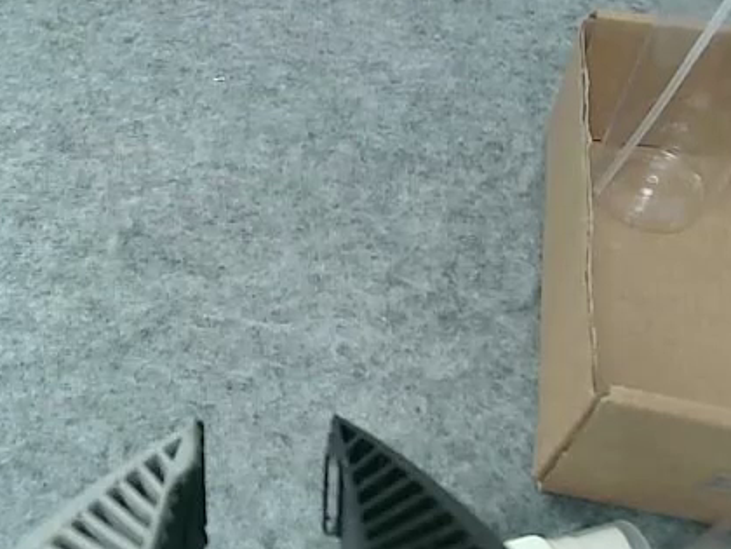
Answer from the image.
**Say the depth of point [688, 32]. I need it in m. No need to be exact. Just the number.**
0.28

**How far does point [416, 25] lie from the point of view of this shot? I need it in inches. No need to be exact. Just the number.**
16

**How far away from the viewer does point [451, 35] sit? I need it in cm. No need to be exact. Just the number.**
40

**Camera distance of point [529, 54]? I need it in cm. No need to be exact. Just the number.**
40

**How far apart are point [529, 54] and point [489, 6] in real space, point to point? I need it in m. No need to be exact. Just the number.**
0.04

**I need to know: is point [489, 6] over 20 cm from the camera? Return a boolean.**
true

